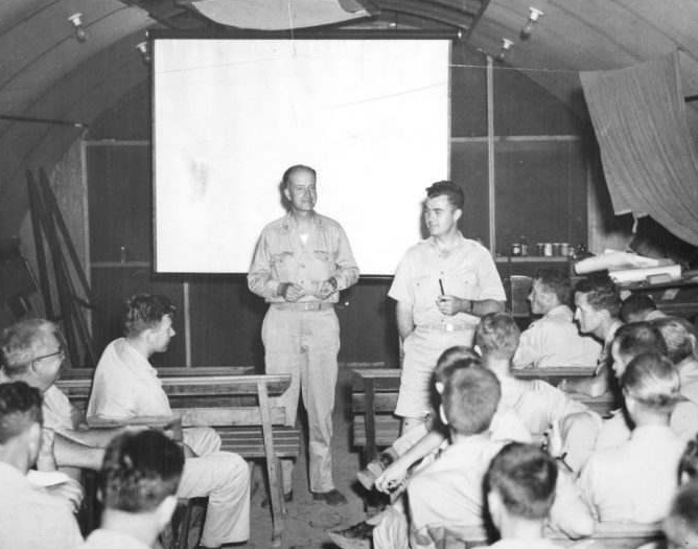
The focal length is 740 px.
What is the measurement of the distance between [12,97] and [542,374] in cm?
471

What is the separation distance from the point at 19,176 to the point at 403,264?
4613mm

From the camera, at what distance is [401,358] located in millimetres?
4441

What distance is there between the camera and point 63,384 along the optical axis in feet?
12.3

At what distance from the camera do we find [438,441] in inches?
112

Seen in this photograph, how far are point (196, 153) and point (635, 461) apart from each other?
14.7ft

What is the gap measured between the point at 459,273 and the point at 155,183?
113 inches

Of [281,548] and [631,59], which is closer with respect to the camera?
[281,548]

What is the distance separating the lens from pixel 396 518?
2.52 metres

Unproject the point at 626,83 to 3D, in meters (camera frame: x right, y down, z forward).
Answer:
(1.63, -1.12, 4.32)

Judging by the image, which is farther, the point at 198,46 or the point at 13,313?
the point at 13,313

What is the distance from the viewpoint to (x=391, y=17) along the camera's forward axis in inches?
303

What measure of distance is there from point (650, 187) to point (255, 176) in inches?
120

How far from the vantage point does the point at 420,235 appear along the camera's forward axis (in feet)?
19.4

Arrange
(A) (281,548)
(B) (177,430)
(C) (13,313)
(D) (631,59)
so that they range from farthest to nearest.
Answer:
1. (C) (13,313)
2. (D) (631,59)
3. (A) (281,548)
4. (B) (177,430)

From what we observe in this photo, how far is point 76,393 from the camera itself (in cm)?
379

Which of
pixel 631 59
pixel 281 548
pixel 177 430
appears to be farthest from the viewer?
pixel 631 59

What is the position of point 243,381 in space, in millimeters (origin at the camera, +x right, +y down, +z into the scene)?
(-507, 515, 3556)

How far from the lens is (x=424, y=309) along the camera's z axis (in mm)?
4157

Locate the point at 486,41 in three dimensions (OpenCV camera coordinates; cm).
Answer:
(131, -222, 703)

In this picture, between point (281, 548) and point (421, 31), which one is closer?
point (281, 548)

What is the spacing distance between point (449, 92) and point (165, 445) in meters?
4.23

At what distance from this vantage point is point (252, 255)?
6.05 m
